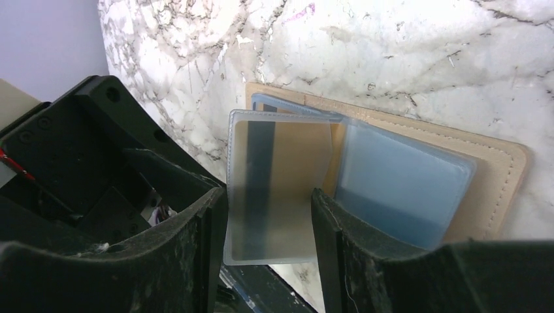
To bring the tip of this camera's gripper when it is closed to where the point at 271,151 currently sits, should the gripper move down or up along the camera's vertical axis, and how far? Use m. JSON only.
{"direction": "up", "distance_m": 0.022}

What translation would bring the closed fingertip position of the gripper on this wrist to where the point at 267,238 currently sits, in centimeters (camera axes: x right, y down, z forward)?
(-0.1, 2.4, 0.3)

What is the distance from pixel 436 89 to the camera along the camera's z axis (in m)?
0.109

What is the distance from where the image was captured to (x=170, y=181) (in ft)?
0.557

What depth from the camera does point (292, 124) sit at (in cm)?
13.8

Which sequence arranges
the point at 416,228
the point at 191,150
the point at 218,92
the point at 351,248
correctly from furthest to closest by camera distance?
the point at 191,150 → the point at 218,92 → the point at 416,228 → the point at 351,248

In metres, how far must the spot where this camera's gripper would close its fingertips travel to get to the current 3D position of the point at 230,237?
0.031

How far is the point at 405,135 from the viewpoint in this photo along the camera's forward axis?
12.2 cm

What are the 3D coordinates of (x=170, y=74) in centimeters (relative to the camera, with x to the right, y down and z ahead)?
(-12.1, -9.4, 31.5)

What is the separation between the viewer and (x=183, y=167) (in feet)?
0.528

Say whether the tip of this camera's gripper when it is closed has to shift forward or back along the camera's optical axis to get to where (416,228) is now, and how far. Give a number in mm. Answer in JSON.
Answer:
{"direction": "back", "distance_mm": 29}

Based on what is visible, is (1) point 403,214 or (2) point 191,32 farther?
(2) point 191,32

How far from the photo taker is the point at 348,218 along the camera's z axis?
99mm

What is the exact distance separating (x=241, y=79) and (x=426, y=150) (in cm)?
14.1

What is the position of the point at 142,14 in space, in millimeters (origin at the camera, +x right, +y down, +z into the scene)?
(-165, -175, 341)

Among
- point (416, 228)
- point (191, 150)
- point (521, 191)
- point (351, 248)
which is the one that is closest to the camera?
point (351, 248)

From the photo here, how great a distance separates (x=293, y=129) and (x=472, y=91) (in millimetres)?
73

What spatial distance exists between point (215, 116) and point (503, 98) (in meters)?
0.209

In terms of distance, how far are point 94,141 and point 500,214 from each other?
191 mm

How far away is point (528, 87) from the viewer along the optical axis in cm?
8.8

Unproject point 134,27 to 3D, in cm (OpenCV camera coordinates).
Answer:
(-19.5, -17.6, 37.9)

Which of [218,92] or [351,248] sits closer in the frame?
[351,248]

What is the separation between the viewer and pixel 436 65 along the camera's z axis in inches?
4.20

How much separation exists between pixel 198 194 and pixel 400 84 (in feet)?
0.410

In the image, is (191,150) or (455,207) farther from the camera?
(191,150)

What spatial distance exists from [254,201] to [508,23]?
12.1cm

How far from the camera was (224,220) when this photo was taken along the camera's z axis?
13.8 centimetres
